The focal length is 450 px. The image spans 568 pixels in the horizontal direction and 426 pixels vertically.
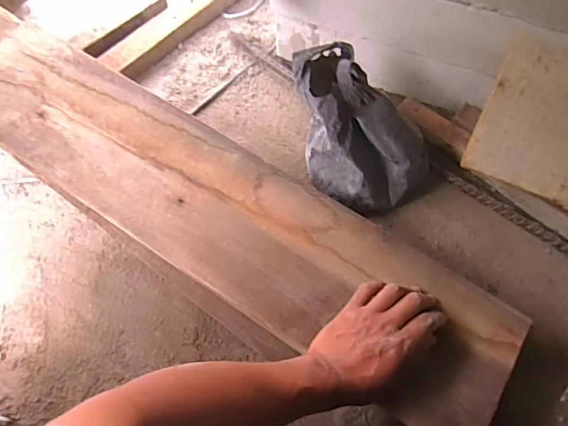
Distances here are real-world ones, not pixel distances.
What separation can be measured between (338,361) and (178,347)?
9.42 inches

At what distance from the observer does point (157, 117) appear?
65.3 centimetres

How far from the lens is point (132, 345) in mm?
610

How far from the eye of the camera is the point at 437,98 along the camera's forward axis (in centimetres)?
74.0

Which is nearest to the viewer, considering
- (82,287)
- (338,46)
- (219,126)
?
(338,46)

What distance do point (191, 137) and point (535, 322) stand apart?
1.761 feet

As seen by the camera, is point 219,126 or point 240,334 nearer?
point 240,334

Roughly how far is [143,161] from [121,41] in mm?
296

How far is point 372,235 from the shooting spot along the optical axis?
1.880ft

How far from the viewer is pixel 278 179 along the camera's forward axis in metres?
0.605

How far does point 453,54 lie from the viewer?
0.637 metres

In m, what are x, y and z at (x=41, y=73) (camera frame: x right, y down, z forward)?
(-0.364, -0.210, 0.688)

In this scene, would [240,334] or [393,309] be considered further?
[240,334]

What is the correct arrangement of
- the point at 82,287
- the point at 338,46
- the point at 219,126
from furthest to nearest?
the point at 219,126 → the point at 82,287 → the point at 338,46

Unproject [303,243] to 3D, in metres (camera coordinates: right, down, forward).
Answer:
(0.026, 0.038, 0.569)

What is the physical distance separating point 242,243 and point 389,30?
387mm

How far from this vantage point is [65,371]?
1.958ft

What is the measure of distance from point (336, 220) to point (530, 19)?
357 mm

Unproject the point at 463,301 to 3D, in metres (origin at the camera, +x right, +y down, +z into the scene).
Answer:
(0.216, 0.106, 0.538)

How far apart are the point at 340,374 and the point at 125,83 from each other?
0.507 meters

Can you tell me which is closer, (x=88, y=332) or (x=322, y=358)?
(x=322, y=358)

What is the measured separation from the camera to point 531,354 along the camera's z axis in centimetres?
57.9

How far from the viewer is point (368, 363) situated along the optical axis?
0.462 meters
